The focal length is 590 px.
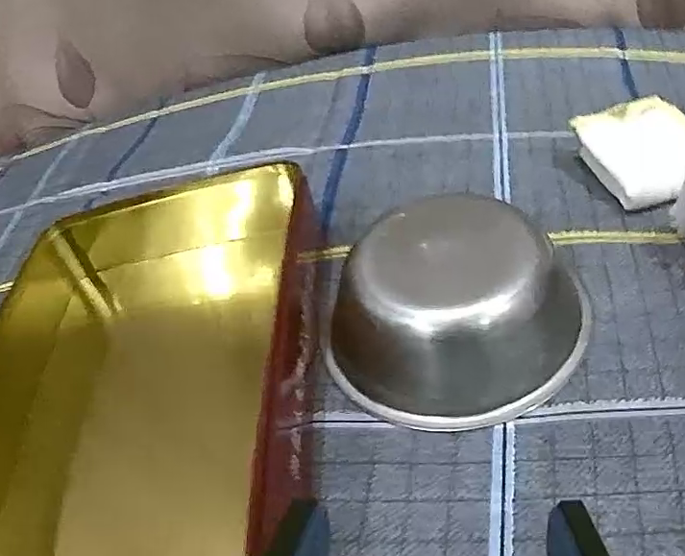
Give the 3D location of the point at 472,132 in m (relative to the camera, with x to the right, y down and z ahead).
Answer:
(0.087, -0.103, 0.393)

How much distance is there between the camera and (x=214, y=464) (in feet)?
0.813

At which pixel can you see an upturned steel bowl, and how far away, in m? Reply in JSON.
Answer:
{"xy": [458, 313], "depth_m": 0.227}

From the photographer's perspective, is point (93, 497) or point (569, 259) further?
point (569, 259)

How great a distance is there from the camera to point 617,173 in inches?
11.90

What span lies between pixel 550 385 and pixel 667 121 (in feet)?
0.644

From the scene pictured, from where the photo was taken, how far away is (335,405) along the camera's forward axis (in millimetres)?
256

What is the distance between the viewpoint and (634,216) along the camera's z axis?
30.0 centimetres

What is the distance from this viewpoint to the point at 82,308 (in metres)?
0.353

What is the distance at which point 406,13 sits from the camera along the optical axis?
0.471 m

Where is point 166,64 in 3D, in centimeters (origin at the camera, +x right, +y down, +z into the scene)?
(-17.8, -21.3, 54.2)

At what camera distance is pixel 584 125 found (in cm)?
32.5

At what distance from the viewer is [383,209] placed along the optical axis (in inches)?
13.84

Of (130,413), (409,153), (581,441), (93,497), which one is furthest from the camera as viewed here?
(409,153)

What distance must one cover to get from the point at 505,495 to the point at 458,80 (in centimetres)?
34.0

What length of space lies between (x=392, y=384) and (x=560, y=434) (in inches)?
2.86

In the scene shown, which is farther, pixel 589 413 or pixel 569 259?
pixel 569 259

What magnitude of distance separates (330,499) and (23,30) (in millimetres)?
584
